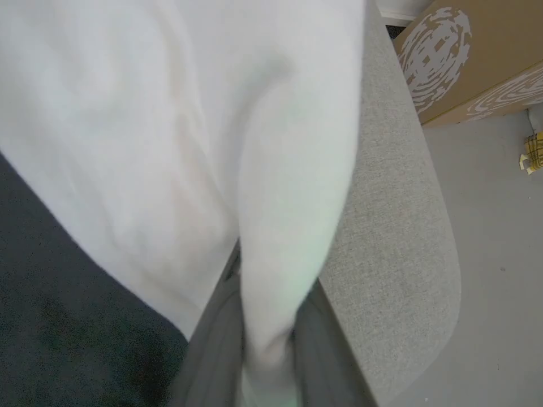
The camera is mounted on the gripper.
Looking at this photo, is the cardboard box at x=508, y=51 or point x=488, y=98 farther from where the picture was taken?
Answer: point x=488, y=98
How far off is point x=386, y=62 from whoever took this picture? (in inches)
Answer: 8.7 in
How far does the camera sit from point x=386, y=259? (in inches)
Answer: 7.3 in
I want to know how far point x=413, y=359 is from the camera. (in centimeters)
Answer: 18.1 cm
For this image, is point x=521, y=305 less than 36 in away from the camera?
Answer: yes
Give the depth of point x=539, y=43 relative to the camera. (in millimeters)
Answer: 399 mm
